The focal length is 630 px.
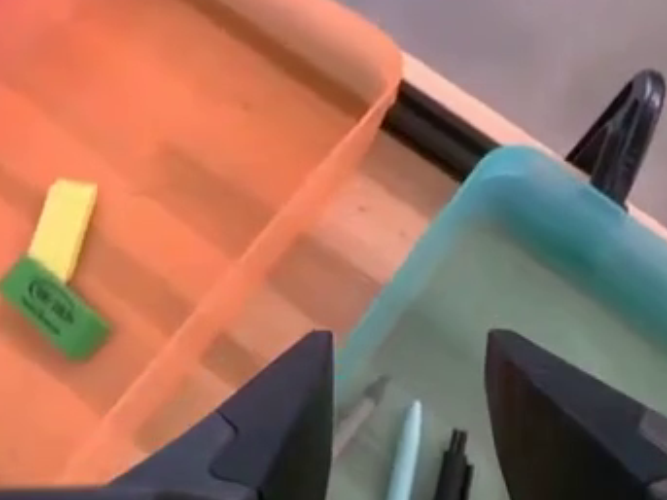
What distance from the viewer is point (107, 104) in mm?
318

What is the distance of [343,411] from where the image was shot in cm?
27.6

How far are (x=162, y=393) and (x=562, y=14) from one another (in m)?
1.380

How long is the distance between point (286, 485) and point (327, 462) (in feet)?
0.088

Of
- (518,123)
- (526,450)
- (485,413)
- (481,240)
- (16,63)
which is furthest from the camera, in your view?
(518,123)

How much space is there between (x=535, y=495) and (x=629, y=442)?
21 millimetres

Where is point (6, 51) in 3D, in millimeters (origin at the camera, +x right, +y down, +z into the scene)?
(-165, -101, 324)

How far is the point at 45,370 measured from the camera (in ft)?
0.917

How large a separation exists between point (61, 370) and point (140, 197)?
0.086 m

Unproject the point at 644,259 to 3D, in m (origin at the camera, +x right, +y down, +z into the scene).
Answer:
(0.127, 0.004, 0.252)

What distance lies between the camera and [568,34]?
1356 millimetres

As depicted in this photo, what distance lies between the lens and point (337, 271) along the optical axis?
0.968ft

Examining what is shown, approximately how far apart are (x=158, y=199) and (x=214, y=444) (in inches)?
9.89

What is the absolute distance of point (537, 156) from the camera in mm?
242

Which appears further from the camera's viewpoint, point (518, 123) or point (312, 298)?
point (518, 123)

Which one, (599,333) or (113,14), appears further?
(113,14)

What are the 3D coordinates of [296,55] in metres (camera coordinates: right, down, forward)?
(-0.018, -0.095, 0.309)

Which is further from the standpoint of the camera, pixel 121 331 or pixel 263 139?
pixel 263 139

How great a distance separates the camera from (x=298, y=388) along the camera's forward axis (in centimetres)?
8.2

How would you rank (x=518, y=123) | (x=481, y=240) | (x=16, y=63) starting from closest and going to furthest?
1. (x=481, y=240)
2. (x=16, y=63)
3. (x=518, y=123)

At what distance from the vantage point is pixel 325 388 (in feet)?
0.285

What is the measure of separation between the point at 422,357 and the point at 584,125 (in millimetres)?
1156

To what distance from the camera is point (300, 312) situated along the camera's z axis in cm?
28.9
